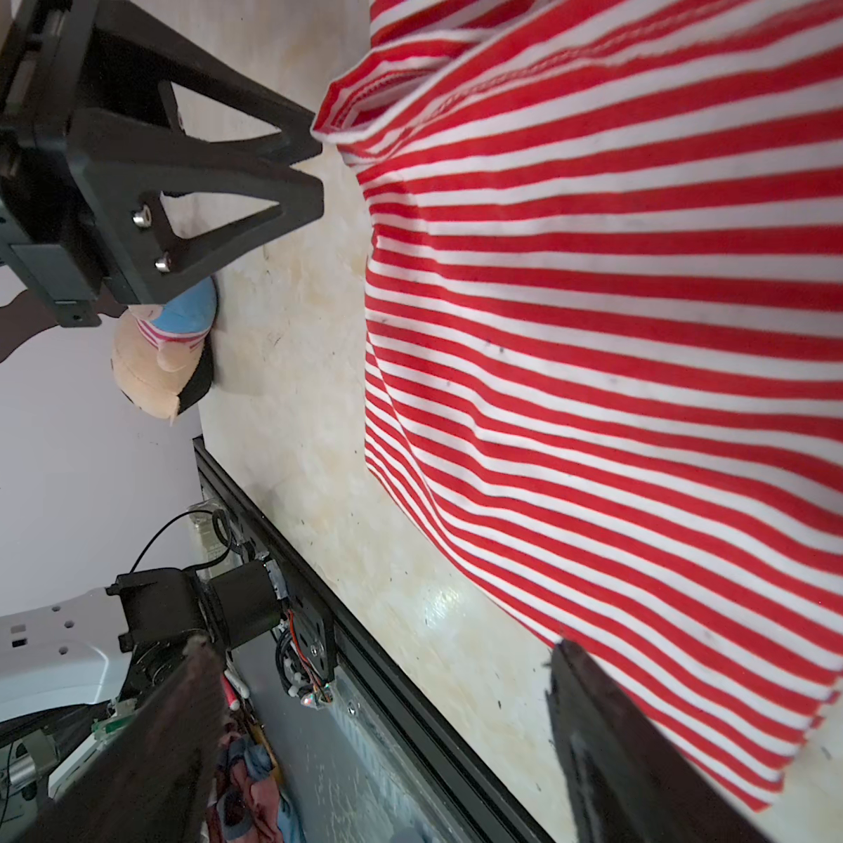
how much to move the arm left or right and up or down so it lines up with the striped cloth at column 723, row 279
A rough figure will do.
Answer: Shift 0.08 m right and 0.06 m up.
Fingertips: closer than 0.19 m to the plush toy? Yes or no?
Answer: No
How far does the hand have to reach forward to get level with the striped cloth at column 723, row 279? A rough figure will do.
Answer: 0.05 m ahead.
